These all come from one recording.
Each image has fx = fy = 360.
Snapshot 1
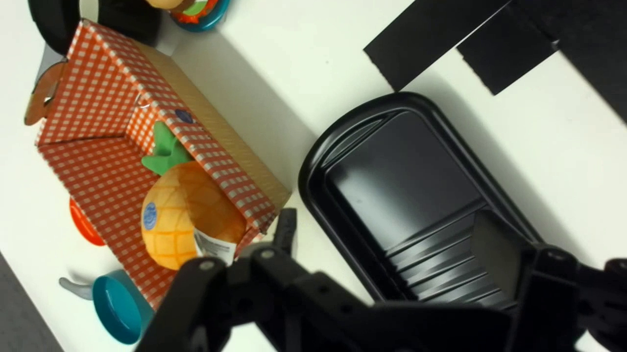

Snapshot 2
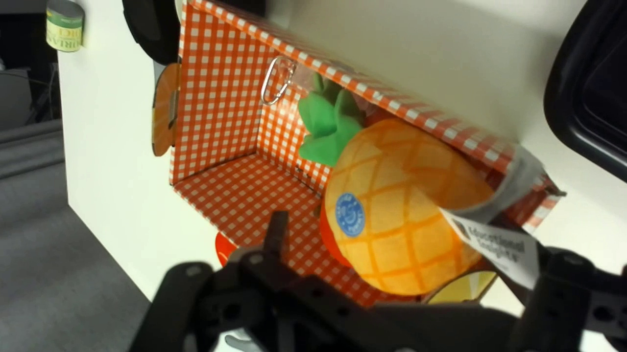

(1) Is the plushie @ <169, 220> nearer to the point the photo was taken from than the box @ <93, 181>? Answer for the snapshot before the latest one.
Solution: yes
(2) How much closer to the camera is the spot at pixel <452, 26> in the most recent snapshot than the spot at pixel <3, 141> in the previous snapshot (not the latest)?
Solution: 14.9 inches
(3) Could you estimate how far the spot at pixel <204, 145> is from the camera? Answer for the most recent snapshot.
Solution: 13.0 inches
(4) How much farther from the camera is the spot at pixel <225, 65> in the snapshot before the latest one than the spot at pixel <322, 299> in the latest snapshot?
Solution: 11.7 inches
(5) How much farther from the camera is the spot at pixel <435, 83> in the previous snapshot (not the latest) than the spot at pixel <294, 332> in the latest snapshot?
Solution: 8.0 inches
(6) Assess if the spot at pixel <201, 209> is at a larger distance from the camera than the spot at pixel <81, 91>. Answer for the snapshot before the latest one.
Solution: no
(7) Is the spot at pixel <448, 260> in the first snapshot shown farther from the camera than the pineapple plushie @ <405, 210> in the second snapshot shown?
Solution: yes
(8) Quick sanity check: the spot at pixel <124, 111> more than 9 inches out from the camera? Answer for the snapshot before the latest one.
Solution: yes
